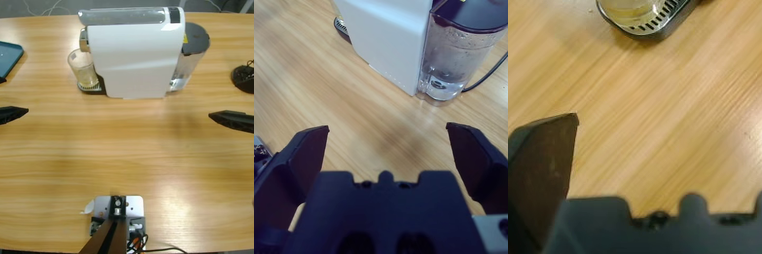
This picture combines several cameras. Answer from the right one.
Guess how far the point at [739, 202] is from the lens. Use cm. ~25.5 centimeters
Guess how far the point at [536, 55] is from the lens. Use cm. ~33.4 centimeters
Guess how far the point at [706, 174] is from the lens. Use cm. ~26.8 centimeters
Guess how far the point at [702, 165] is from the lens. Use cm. ~27.1 centimeters
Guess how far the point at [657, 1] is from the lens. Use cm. ~27.2 centimeters
